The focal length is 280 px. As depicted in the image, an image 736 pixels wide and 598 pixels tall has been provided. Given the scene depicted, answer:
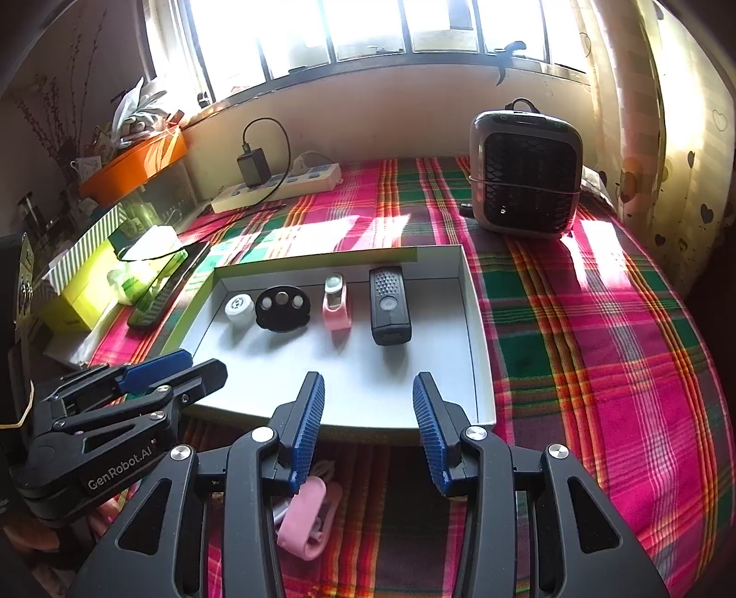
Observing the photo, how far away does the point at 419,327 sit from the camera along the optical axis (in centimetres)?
21.1

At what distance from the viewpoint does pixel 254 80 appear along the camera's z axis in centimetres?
42.4

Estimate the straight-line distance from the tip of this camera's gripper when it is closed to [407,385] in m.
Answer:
0.06

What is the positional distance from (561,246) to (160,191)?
700 mm

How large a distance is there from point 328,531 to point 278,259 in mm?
219

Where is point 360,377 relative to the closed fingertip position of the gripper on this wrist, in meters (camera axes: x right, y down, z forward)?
(-0.005, 0.011, 0.061)

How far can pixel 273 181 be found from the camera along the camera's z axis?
462mm

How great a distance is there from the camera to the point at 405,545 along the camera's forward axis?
0.366 ft

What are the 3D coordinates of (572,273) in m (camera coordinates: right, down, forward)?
(0.203, -0.035, 0.223)

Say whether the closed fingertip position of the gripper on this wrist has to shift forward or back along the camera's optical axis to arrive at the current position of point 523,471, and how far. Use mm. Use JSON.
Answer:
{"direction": "back", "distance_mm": 66}

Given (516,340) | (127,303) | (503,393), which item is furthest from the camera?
(127,303)

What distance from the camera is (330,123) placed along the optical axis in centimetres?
46.3

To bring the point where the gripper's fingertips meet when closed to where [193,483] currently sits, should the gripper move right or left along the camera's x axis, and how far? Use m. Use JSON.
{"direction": "left", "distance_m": 0.049}

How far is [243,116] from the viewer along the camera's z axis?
0.45 meters

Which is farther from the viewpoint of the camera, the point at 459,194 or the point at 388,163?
the point at 388,163

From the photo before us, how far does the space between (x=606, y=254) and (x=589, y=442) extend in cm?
22.7

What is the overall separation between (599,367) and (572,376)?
0.03 m

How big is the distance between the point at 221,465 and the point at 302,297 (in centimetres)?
17.5

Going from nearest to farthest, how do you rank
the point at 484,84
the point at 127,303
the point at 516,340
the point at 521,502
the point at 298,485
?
the point at 298,485 → the point at 521,502 → the point at 516,340 → the point at 127,303 → the point at 484,84

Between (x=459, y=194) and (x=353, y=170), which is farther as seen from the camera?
(x=353, y=170)

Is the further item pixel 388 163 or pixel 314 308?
pixel 388 163

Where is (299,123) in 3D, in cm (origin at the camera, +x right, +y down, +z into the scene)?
(-13.2, -36.9, 46.6)

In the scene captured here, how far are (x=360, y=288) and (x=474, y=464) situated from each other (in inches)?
7.62

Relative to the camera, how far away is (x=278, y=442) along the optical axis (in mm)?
76

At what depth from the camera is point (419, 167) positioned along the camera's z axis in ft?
1.50

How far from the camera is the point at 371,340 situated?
21.0 centimetres

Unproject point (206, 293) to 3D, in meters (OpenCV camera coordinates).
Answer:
(-0.159, -0.015, 0.251)
